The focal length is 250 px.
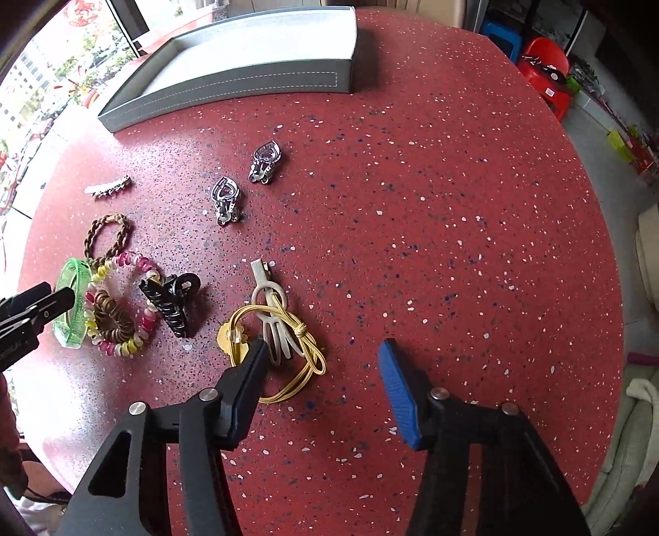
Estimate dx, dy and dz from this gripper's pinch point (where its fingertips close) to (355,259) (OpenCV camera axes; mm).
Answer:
(16, -48, 8)

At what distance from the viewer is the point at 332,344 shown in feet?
0.41

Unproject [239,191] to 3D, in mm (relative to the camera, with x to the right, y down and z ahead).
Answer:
(-53, -56, 146)

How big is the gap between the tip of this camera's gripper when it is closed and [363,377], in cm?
2.4

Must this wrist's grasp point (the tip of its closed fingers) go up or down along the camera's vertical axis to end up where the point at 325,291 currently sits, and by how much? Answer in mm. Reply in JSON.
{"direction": "up", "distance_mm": 31}

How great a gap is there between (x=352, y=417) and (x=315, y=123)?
0.19 m

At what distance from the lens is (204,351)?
0.419 feet

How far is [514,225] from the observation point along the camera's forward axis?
0.13m

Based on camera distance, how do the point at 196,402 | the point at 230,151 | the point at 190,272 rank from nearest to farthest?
the point at 196,402
the point at 190,272
the point at 230,151

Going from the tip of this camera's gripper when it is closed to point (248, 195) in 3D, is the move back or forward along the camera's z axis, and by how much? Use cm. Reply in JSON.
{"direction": "forward", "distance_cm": 2.2}

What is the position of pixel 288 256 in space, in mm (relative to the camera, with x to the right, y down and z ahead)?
(-19, -14, 140)

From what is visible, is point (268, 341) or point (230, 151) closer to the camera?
point (268, 341)

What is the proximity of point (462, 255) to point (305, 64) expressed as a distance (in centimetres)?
17.9

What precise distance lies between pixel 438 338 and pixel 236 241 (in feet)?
0.41

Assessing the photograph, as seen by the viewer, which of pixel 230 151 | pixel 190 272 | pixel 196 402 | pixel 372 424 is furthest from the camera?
pixel 230 151

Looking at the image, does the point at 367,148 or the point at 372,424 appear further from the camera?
the point at 367,148

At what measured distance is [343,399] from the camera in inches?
4.60

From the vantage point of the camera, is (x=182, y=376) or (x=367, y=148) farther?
(x=367, y=148)

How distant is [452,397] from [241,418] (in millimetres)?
72

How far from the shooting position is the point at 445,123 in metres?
0.16

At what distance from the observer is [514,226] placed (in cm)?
13.3

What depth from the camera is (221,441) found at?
2.42 inches

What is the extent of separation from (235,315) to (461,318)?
0.12m

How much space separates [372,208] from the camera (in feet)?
0.47

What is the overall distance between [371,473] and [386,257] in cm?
11.9

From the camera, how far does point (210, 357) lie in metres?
0.13

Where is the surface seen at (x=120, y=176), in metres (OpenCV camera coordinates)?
(-0.197, -0.102, 0.170)
